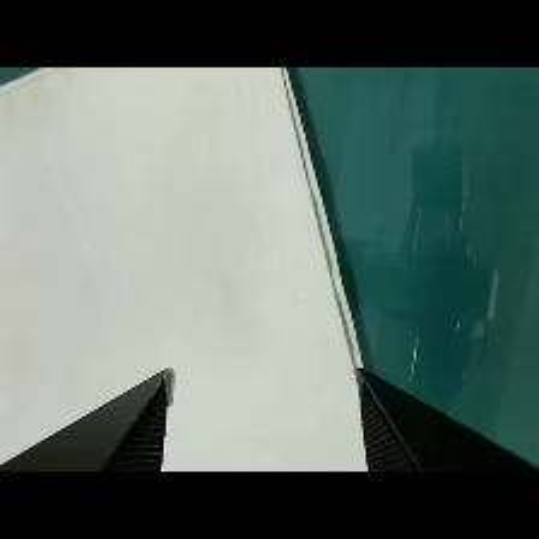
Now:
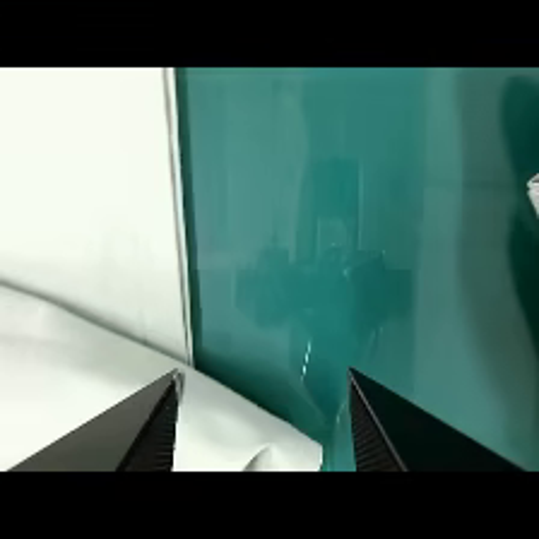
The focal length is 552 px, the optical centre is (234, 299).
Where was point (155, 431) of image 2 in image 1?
on the gripper
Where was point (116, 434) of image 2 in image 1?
on the gripper
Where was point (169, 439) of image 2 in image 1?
on the gripper
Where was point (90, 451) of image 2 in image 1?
on the gripper
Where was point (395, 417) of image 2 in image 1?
on the gripper
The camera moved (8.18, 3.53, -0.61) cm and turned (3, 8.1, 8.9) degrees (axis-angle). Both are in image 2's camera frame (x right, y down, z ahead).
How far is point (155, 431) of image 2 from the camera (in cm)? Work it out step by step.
In image 1: it moves with the camera, so can't triangulate
Depth by eye ≈ 13.3 cm
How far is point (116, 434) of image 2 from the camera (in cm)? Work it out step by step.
In image 1: it moves with the camera, so can't triangulate
Depth by eye ≈ 11.8 cm
